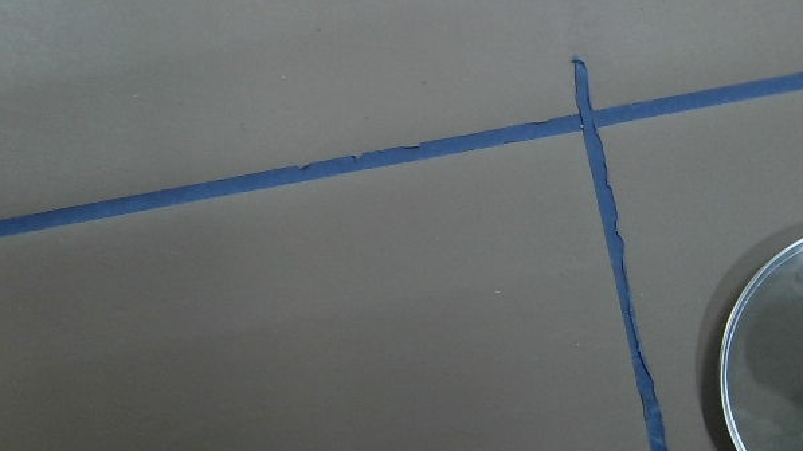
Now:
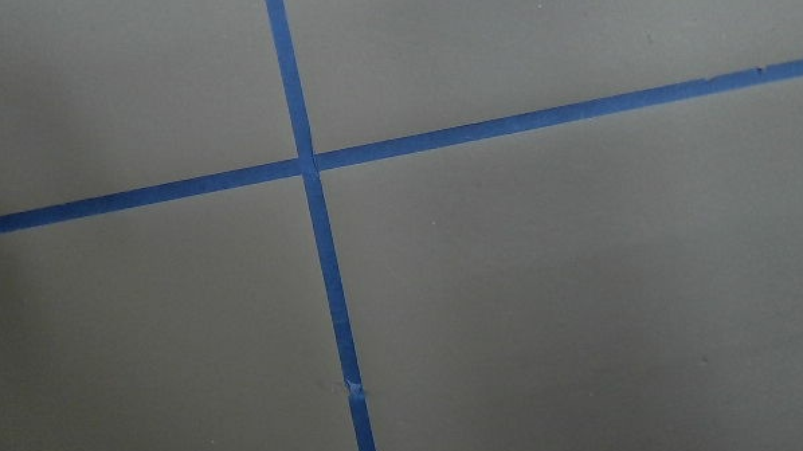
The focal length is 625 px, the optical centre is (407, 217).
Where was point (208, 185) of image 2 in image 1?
out of view
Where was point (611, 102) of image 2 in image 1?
[203, 188]
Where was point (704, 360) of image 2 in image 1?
out of view
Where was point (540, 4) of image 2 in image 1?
[136, 94]
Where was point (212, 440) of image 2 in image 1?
out of view
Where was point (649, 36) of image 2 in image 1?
[242, 125]
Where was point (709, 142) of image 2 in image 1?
[302, 229]
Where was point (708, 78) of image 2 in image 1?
[301, 165]
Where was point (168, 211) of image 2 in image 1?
out of view
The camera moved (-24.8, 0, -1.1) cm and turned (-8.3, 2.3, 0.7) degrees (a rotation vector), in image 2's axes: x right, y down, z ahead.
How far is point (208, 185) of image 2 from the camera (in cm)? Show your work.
Match in image 1: out of view, so can't triangulate
Depth ~ 35.5 cm
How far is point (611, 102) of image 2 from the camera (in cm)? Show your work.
Match in image 1: (203, 188)
Lens distortion: small
With the camera's turn undone = (203, 188) rotated by (8.3, -2.3, -0.7) degrees = (170, 98)
Disparity in x = 170 - 611 = -441 px
Pixels from centre = 170 - 407 = -237 px
Depth = (focal length * move right - pixels from centre * move ahead) / disparity = (625 * (-24.8) - (-237) * (-1.1)) / (-441) = (-15500 - 260.7) / (-441) = -15760.7 / (-441) = 35.7 cm
